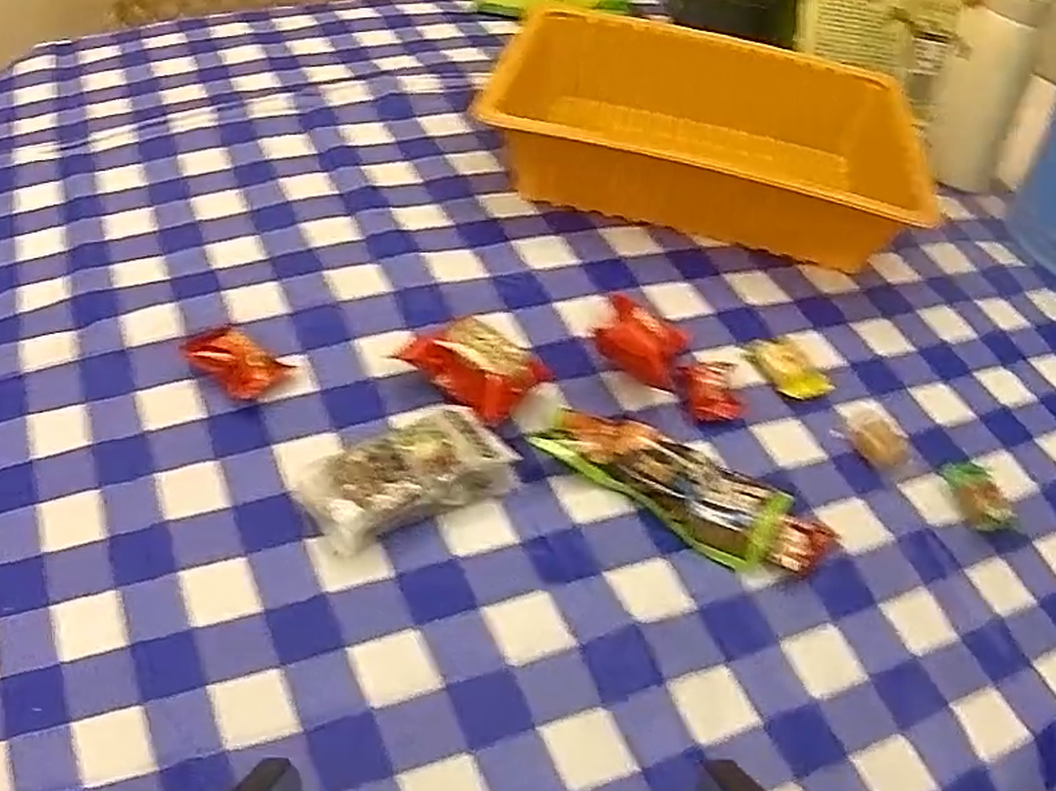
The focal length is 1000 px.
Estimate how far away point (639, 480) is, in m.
0.426
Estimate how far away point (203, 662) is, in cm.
36.5
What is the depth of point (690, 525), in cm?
42.0
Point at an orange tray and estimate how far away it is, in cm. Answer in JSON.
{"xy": [646, 92], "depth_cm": 66.5}
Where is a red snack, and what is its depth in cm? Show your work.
Position in the image: (468, 357)
Edge pixels: (432, 332), (521, 399)
Apparent span = √((521 − 432)² + (399 − 332)²) = 111 px
True span ≈ 5.1 cm
Depth = focal length × true span ÷ apparent span = 1000 × 5.1 ÷ 111 = 45.9 cm
